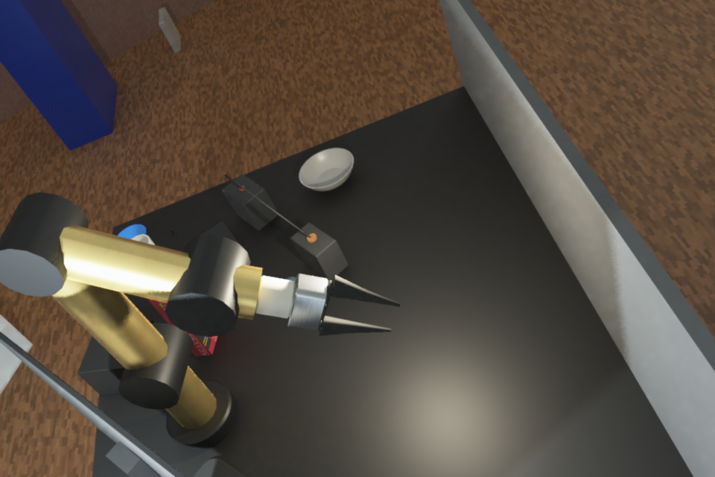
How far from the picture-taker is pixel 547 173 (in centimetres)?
122.1

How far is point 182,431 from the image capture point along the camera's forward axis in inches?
52.27

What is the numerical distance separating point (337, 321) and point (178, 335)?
31.4 cm

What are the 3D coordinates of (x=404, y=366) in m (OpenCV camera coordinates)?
(0.084, 0.227, 1.310)

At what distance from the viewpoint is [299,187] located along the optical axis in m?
1.759

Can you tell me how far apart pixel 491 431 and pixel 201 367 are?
1.978 feet

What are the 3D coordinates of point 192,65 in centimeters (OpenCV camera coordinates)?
(-97.8, -102.7, 437.1)

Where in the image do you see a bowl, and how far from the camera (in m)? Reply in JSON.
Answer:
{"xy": [327, 169], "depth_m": 1.762}

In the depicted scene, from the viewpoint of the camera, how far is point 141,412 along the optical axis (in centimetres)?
143.9

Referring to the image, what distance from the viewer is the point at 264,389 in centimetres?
137.8

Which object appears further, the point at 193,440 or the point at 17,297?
the point at 17,297

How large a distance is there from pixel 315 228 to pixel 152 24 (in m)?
3.775

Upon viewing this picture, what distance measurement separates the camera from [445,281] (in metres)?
1.413

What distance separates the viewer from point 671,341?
876mm

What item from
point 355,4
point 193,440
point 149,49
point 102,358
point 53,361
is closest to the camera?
point 193,440

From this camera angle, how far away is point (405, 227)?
154.8 centimetres

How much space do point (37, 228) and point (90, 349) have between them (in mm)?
554

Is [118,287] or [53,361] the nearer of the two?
[118,287]
